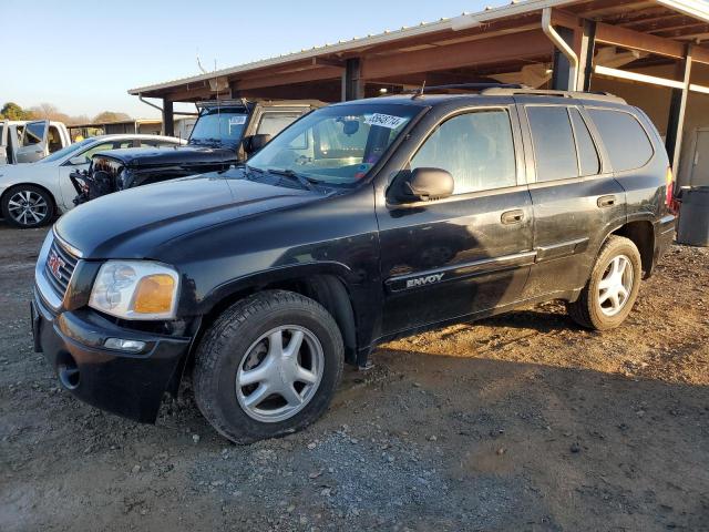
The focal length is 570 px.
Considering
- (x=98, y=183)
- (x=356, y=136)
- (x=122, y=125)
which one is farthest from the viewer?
(x=122, y=125)

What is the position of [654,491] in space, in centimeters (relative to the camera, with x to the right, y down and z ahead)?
(141, 106, 270)

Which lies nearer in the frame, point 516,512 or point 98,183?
point 516,512

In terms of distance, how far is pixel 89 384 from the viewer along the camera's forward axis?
2680mm

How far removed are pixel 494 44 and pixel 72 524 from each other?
9548mm

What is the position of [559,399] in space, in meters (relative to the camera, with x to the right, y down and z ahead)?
(1.28, 0.83, 3.57)

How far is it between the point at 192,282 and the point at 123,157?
4.94m

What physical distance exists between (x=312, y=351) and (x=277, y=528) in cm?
94

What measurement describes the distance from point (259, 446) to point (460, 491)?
1.03m

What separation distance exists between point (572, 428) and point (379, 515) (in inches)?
53.6

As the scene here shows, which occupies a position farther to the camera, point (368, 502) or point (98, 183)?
point (98, 183)

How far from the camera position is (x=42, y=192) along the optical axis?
9.77m

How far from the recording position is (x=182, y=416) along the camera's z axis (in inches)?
129

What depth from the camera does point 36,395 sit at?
344 centimetres

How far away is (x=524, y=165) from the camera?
386 centimetres

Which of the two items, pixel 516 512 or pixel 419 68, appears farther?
pixel 419 68

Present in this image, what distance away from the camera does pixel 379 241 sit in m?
3.17

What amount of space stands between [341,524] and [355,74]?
435 inches

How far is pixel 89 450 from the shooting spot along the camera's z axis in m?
2.92

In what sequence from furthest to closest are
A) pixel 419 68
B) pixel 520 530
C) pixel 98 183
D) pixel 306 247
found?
pixel 419 68 → pixel 98 183 → pixel 306 247 → pixel 520 530

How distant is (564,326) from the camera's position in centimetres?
485

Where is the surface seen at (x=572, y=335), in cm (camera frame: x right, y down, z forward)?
(177, 56, 466)

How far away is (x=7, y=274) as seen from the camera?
6.36 metres
